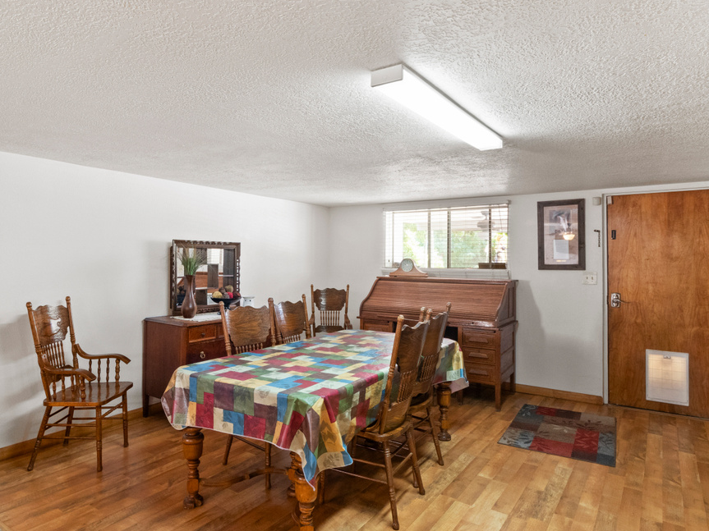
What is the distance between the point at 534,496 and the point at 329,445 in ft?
4.71

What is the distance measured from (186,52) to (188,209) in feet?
9.45

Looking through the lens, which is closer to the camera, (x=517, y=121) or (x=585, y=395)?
(x=517, y=121)

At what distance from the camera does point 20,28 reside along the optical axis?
57.6 inches

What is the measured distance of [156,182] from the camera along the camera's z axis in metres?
4.09

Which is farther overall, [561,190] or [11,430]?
[561,190]

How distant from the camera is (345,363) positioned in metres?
2.72

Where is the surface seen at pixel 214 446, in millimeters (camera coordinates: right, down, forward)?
(-1020, 1320, 3400)

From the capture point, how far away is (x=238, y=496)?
2.62 m

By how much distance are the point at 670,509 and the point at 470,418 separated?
5.55 ft

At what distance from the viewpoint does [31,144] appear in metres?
2.90

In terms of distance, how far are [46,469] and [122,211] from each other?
1.98 m

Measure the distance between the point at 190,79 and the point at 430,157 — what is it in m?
1.83

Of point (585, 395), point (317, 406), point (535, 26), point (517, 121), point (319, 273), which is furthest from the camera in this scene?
point (319, 273)

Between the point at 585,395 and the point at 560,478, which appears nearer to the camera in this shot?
the point at 560,478

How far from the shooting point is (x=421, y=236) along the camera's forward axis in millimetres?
5584

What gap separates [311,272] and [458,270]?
1811 mm

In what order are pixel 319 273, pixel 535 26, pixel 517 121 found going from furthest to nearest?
pixel 319 273 > pixel 517 121 > pixel 535 26

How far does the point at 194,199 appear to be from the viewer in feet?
14.5

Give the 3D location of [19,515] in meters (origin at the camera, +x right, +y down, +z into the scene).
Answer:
(-1.75, 1.31, 2.38)

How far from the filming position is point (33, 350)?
3239mm

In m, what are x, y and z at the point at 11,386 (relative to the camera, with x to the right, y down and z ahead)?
(-2.34, 0.82, 3.13)

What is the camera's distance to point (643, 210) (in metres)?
4.50
